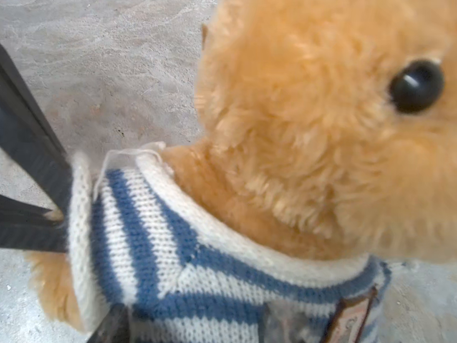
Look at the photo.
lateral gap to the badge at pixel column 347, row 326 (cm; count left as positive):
-5.5
